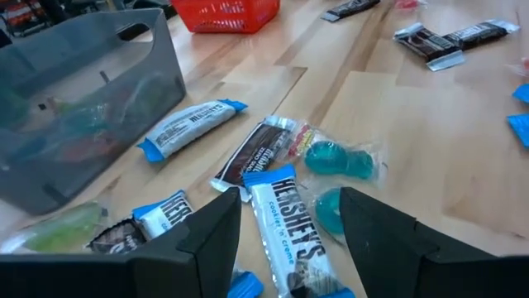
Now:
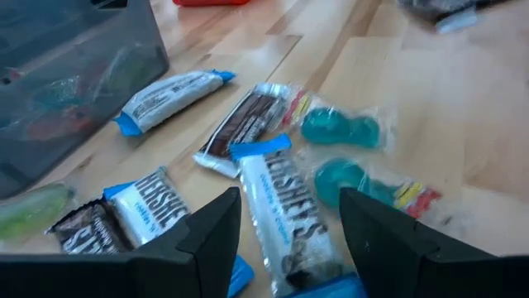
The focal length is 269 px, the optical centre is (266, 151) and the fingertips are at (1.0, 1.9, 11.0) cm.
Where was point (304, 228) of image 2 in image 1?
[306, 249]
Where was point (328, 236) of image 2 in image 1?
[326, 257]
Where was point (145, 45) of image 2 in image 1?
[164, 74]
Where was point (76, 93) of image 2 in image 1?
[104, 120]
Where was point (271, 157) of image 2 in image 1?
[278, 186]
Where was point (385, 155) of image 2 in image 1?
[377, 187]
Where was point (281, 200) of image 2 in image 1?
[287, 225]
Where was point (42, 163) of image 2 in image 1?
[75, 183]
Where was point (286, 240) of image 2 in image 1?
[291, 259]
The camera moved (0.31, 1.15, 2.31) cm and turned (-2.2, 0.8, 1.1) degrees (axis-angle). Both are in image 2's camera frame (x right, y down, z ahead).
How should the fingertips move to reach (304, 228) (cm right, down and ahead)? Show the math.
Match in image 1: (306, 249)
Lens distortion: small
Without the rotation = (306, 249) rotated by (2.2, -0.8, -1.1) degrees = (303, 237)
Parallax in y = 237 - 228 = 9 px, too small to triangulate
Depth ≈ 10.9 cm
Right of the camera = (x - centre x) · depth / focal length = (304 - 266) · 10.9 / 269 = 1.5 cm
Down from the camera = (y - centre y) · depth / focal length = (228 - 151) · 10.9 / 269 = 3.1 cm
From the fingertips = (right, down, depth) - fingertips = (1.5, 3.1, 10.9) - (1.0, 1.9, 11.0) = (0.5, 1.2, -0.1) cm
Between the fingers? maybe
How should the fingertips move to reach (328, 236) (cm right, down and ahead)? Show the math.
Match in image 1: (326, 257)
Lens distortion: small
Without the rotation = (326, 257) rotated by (2.2, -0.8, -1.1) degrees = (323, 244)
Parallax in y = 244 - 236 = 8 px, too small to triangulate
Depth ≈ 10.5 cm
Right of the camera = (x - centre x) · depth / focal length = (328 - 266) · 10.5 / 269 = 2.4 cm
Down from the camera = (y - centre y) · depth / focal length = (236 - 151) · 10.5 / 269 = 3.3 cm
From the fingertips = (right, down, depth) - fingertips = (2.4, 3.3, 10.5) - (1.0, 1.9, 11.0) = (1.4, 1.4, -0.5) cm
Between the fingers? maybe
